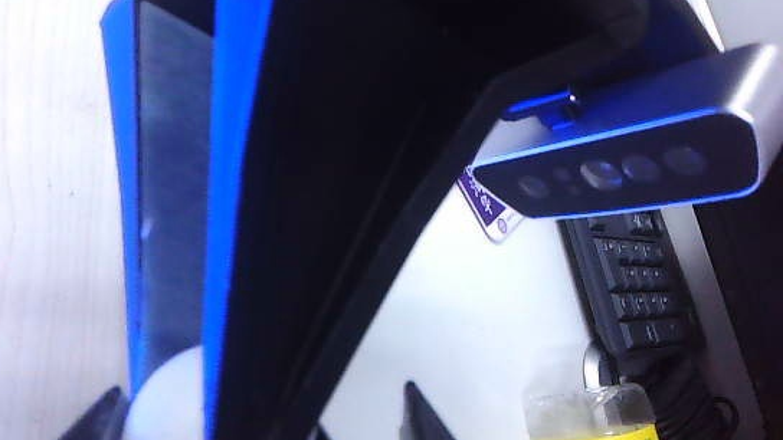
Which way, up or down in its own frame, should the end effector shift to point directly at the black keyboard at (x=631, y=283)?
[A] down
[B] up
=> A
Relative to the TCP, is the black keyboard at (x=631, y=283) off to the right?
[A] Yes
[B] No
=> A
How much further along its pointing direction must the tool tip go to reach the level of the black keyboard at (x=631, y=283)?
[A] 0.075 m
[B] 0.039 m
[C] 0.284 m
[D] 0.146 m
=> C
